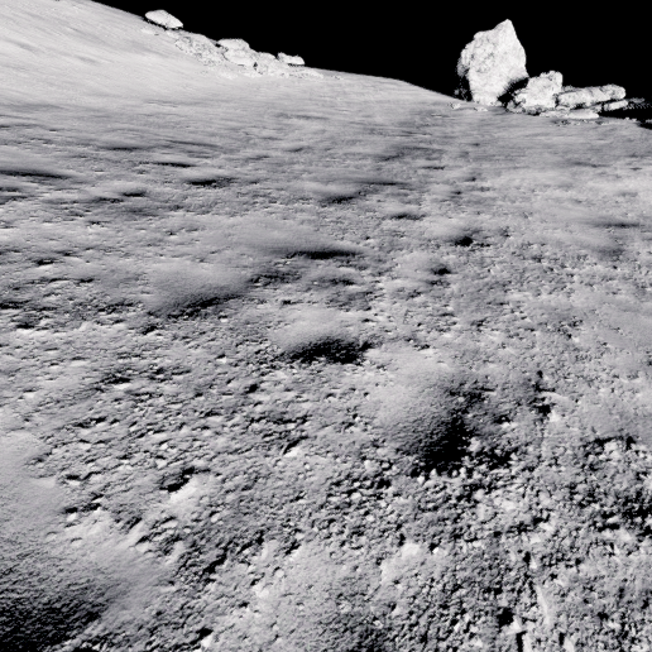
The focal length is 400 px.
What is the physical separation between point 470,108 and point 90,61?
14407 millimetres

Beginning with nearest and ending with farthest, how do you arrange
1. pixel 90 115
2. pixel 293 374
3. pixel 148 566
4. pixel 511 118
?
pixel 148 566, pixel 293 374, pixel 90 115, pixel 511 118

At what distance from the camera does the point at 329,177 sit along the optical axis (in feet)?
26.2

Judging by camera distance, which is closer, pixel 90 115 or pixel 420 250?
pixel 420 250

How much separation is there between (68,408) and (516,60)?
23412 millimetres

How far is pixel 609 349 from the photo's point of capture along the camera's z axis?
3582 mm

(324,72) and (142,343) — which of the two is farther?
(324,72)

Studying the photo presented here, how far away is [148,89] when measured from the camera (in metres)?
13.4

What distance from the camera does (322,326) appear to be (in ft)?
10.7

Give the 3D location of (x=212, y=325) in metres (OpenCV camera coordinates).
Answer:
(-0.85, 0.00, 3.03)

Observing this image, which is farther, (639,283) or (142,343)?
(639,283)

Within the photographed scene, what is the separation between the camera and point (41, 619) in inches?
51.4

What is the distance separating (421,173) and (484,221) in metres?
3.12

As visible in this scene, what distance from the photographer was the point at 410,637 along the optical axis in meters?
1.43

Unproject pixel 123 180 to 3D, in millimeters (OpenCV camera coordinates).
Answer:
(-2921, -2076, 5922)

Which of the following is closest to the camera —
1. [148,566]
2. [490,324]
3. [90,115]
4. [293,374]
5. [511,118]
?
[148,566]

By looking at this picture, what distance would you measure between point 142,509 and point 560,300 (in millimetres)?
4417

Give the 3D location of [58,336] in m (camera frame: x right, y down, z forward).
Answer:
(-1.76, 0.08, 2.64)

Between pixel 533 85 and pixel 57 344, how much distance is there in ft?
70.1

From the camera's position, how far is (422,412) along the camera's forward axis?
2541 mm

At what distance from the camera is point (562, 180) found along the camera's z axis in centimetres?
952

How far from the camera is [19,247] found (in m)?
3.69

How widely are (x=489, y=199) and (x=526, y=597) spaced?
301 inches
